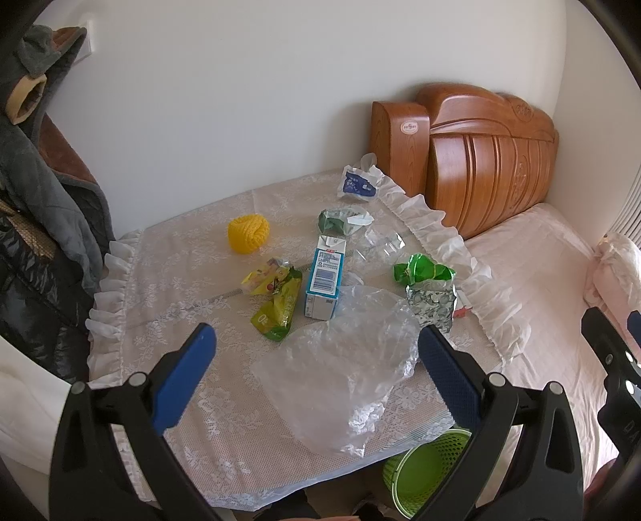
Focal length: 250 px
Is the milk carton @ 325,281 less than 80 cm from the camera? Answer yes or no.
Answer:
yes
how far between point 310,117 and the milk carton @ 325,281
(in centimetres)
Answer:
40.7 cm
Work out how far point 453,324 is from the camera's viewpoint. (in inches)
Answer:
12.8 in
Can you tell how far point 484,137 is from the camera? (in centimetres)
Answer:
58.6 cm
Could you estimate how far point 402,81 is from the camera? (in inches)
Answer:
19.4 in
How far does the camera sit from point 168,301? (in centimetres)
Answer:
36.5 cm
